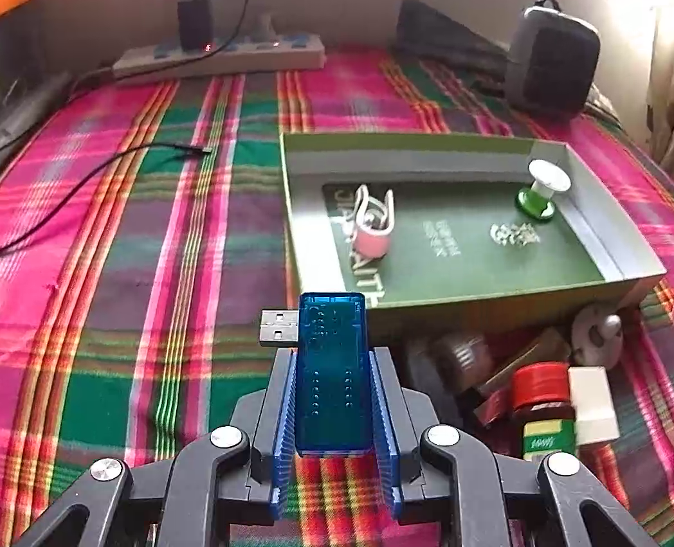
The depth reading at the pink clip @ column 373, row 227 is 226 millimeters.
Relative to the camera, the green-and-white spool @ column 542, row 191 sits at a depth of 260 millimeters.
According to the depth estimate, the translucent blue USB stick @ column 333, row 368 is 114 millimeters from the camera.
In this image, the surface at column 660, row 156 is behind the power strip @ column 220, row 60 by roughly 83 millimeters.
